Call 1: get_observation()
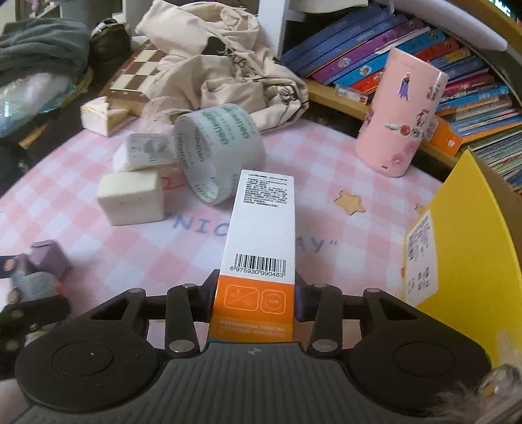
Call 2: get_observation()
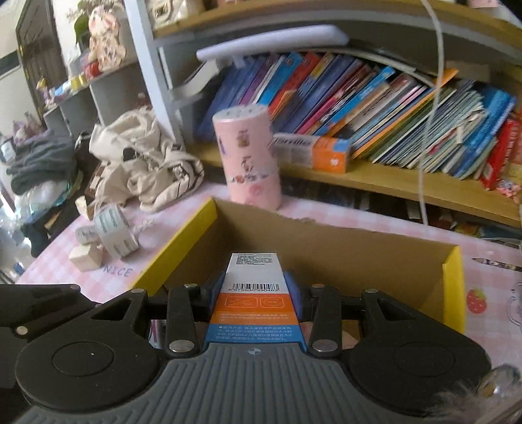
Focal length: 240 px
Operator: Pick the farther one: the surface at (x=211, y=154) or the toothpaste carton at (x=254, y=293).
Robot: the surface at (x=211, y=154)
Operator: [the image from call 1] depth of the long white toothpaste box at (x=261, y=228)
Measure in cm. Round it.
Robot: 13 cm
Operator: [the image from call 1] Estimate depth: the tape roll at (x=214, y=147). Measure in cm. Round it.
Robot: 16 cm
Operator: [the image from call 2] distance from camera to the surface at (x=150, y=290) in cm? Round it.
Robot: 19 cm
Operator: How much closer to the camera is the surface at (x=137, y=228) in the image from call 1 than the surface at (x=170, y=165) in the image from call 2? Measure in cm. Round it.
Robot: 26 cm
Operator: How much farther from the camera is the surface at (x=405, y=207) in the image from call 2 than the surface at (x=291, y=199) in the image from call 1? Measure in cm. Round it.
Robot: 29 cm
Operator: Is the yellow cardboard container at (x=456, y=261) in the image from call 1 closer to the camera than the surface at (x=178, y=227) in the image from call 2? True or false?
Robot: true
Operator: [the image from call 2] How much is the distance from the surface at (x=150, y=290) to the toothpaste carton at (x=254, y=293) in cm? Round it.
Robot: 13 cm
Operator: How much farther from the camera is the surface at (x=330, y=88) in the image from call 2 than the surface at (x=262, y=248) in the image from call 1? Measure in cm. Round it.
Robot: 23 cm
